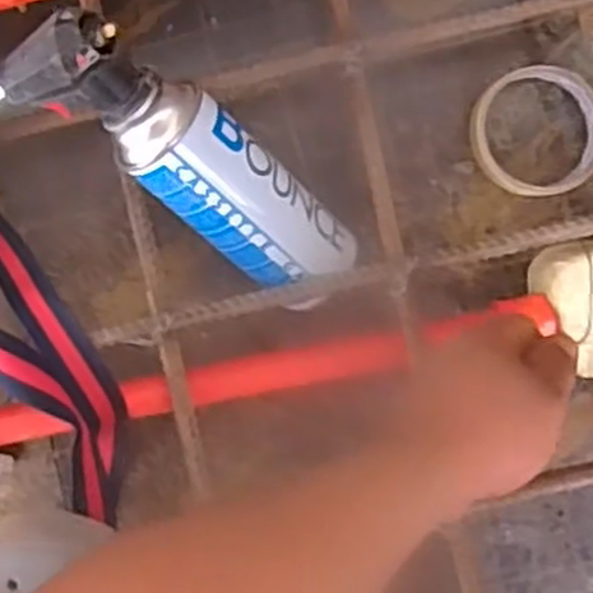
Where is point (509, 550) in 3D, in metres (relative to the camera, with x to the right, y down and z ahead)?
(0.144, 0.172, 0.682)

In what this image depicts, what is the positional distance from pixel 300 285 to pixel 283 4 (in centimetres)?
21.1

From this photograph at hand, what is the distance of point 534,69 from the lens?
63.9 centimetres

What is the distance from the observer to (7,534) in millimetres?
565

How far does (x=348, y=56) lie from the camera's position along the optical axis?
572 millimetres

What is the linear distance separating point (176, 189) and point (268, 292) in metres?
0.099

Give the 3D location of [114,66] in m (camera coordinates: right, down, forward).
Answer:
(-0.102, -0.129, 0.500)

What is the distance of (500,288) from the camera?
2.185 ft

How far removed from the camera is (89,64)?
48.1 cm

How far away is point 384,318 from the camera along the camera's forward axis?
66.0cm

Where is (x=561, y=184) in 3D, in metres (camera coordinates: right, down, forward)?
(0.181, -0.080, 0.654)

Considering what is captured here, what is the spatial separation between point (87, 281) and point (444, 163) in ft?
0.878

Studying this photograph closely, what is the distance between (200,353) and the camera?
26.11 inches

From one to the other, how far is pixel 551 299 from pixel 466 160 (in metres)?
0.111

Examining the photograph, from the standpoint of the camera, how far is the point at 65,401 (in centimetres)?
55.6

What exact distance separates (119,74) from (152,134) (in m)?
0.040

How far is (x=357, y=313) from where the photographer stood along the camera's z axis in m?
0.664

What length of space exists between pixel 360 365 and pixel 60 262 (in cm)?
22.7
